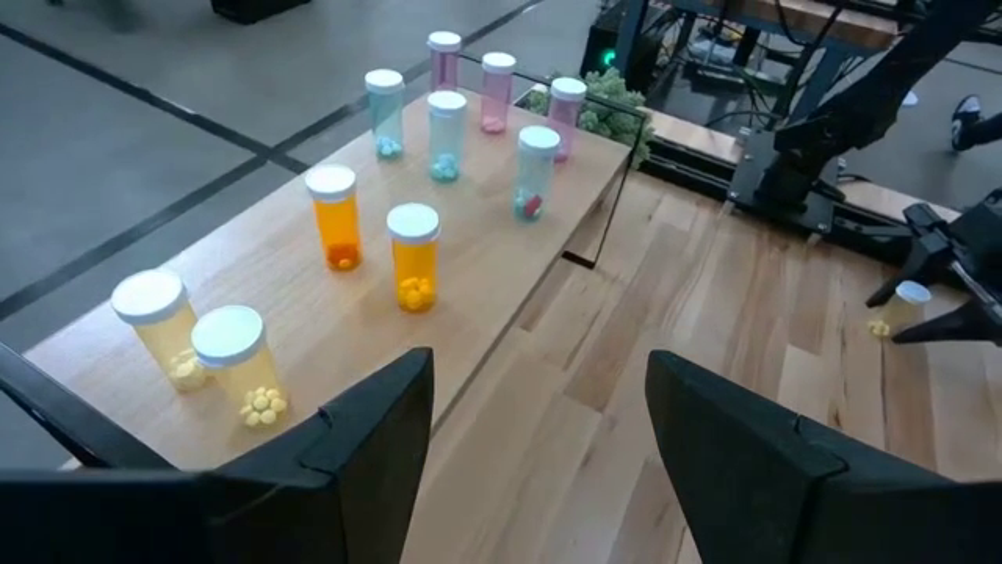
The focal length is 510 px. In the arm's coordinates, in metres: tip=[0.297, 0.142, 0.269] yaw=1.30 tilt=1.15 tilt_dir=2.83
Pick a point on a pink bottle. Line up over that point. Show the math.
Pink bottle: pixel (498, 61)
Where the gripper would land: below the picture
Gap right in the picture ~ -0.009 m
Gap up in the picture ~ 0.351 m
Picture right, in the arm's axes = (cos(yaw), sin(yaw)) = (cos(1.30), sin(1.30)) = (0.267, 0.964)
Picture up, in the arm's axes = (-sin(yaw), cos(yaw)) = (-0.964, 0.267)
Move = gap right * picture right + gap up * picture up = -0.009 * (0.267, 0.964) + 0.351 * (-0.964, 0.267) = (-0.341, 0.085) m
New position = tip + move = (0.297, 0.142) + (-0.341, 0.085) = (-0.044, 0.227) m
Distance to move = sqrt((-0.341)**2 + 0.085**2) = 0.351 m
Lined up to begin with (within 0.02 m)? 0.351 >= 0.02, so no
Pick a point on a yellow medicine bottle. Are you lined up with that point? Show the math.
Yellow medicine bottle: pixel (412, 220)
Where the gripper would land: below the picture
Gap right in the picture ~ -0.052 m
Gap up in the picture ~ 0.144 m
Picture right, in the arm's axes = (cos(yaw), sin(yaw)) = (cos(1.30), sin(1.30)) = (0.267, 0.964)
Picture up, in the arm's axes = (-sin(yaw), cos(yaw)) = (-0.964, 0.267)
Move = gap right * picture right + gap up * picture up = -0.052 * (0.267, 0.964) + 0.144 * (-0.964, 0.267) = (-0.153, -0.012) m
New position = tip + move = (0.297, 0.142) + (-0.153, -0.012) = (0.144, 0.130) m
Distance to move = sqrt((-0.153)**2 + (-0.012)**2) = 0.153 m
Lined up (within 0.02 m)? 0.153 >= 0.02, so no
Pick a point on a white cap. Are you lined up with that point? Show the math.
White cap: pixel (147, 295)
Where the gripper would land: below the picture
Gap right in the picture ~ -0.152 m
Gap up in the picture ~ 0.081 m
Picture right, in the arm's axes = (cos(yaw), sin(yaw)) = (cos(1.30), sin(1.30)) = (0.267, 0.964)
Picture up, in the arm's axes = (-sin(yaw), cos(yaw)) = (-0.964, 0.267)
Move = gap right * picture right + gap up * picture up = -0.152 * (0.267, 0.964) + 0.081 * (-0.964, 0.267) = (-0.119, -0.125) m
New position = tip + move = (0.297, 0.142) + (-0.119, -0.125) = (0.178, 0.017) m
Distance to move = sqrt((-0.119)**2 + (-0.125)**2) = 0.173 m
Lined up (within 0.02 m)? 0.173 >= 0.02, so no
